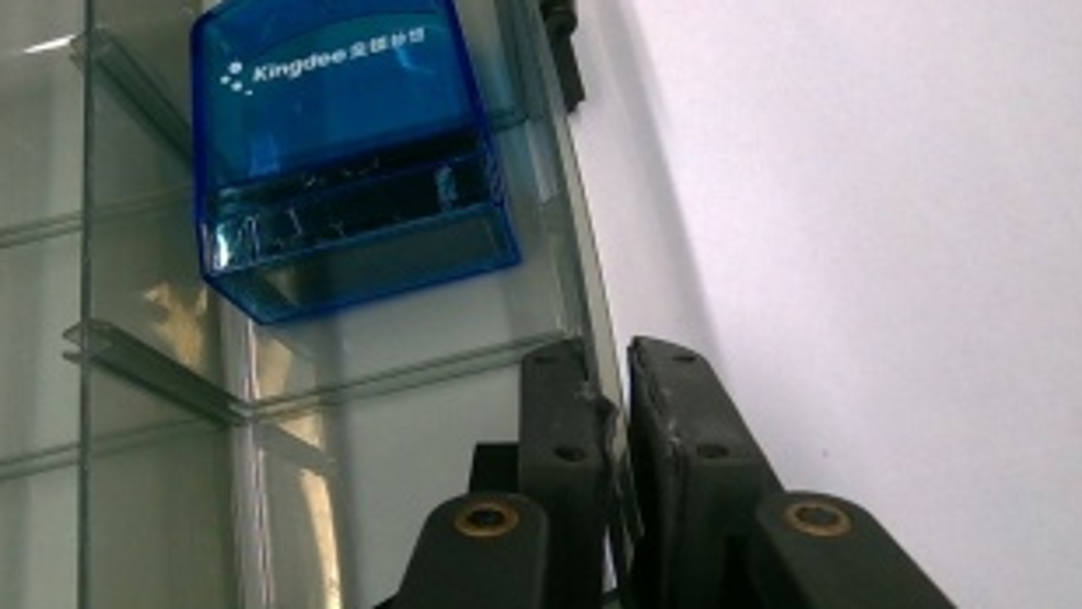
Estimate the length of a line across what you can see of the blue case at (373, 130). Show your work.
Real size ≈ 4.9 cm
Edges: (197, 170), (481, 107)
Size in the image = sqrt((481 - 197)^2 + (170 - 107)^2) = 291 px
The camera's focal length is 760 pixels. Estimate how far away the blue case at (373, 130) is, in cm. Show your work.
Depth = focal length * real size / size in the image = 760 * 4.9 / 291 = 12.8 cm
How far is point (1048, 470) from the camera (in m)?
0.12
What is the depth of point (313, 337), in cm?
13.9
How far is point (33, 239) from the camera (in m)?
0.16
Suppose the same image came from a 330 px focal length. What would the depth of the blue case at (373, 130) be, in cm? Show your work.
Depth = focal length * real size / size in the image = 330 * 4.9 / 291 = 5.6 cm
